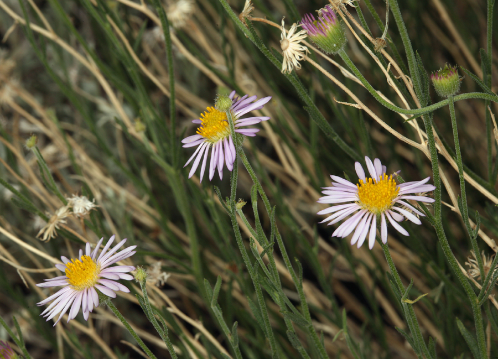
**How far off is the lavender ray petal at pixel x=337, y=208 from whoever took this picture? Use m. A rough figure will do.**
That's 0.18 metres.

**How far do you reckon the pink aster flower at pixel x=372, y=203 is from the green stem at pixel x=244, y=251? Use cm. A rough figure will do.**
The distance is about 3 centimetres.

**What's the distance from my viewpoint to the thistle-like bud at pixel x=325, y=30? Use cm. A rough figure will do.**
The thistle-like bud at pixel x=325, y=30 sits about 17 centimetres away.

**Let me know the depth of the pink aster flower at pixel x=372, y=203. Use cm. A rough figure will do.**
Approximately 17 centimetres.

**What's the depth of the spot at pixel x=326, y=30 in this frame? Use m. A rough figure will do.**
Depth: 0.17 metres.

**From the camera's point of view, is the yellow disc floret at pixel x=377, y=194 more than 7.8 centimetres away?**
yes

